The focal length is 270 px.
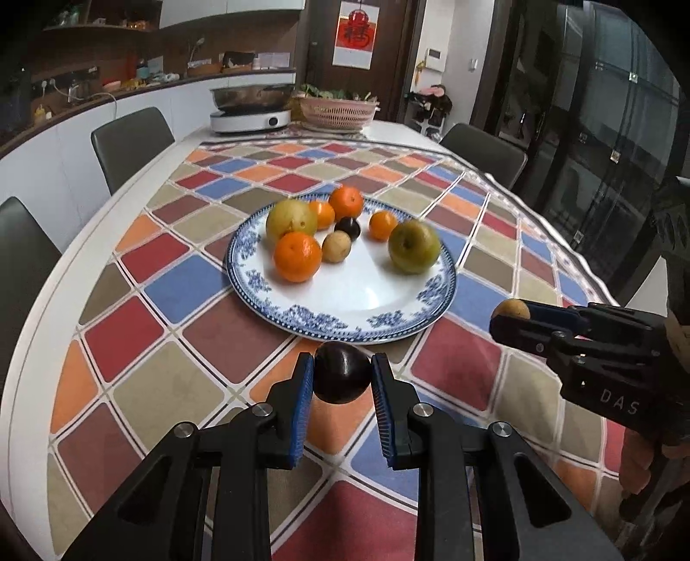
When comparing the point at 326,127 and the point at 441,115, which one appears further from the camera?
the point at 441,115

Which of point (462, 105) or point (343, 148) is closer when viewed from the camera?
point (343, 148)

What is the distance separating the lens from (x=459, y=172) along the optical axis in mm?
558

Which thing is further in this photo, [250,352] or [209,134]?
[209,134]

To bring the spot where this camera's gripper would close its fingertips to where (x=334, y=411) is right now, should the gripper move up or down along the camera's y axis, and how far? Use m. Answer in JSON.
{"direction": "down", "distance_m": 0.037}

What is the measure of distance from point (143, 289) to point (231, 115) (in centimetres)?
61.2

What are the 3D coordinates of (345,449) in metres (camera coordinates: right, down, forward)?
(0.002, 0.089, 0.134)

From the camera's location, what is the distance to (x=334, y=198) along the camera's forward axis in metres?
0.277

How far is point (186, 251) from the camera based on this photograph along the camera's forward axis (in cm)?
23.6

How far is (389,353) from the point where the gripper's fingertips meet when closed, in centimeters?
6.4

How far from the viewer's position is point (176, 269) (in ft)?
0.715

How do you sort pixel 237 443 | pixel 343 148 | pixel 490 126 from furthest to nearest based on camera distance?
1. pixel 490 126
2. pixel 343 148
3. pixel 237 443

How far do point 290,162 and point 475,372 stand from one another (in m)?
0.443

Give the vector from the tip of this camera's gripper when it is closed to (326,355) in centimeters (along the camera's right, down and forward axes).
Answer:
(-0.6, -0.9, -2.0)

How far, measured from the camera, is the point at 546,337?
11.0 centimetres

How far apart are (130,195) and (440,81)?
96.64 inches

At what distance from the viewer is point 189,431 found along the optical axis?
0.062 meters

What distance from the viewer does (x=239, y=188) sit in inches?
13.56

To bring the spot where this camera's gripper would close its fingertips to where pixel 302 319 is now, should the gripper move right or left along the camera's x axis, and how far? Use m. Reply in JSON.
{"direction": "left", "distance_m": 0.028}

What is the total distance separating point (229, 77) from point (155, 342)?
190.7cm

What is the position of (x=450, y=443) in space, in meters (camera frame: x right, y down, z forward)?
(0.030, 0.042, 0.061)

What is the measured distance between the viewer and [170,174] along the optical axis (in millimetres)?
387

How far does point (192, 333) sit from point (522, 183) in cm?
183.6

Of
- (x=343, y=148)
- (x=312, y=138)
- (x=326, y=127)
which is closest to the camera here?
(x=343, y=148)

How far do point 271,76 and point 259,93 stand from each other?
1.238 meters

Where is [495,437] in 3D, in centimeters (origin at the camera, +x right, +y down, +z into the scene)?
(4.6, 4.3, 6.1)

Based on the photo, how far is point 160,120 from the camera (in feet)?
2.002
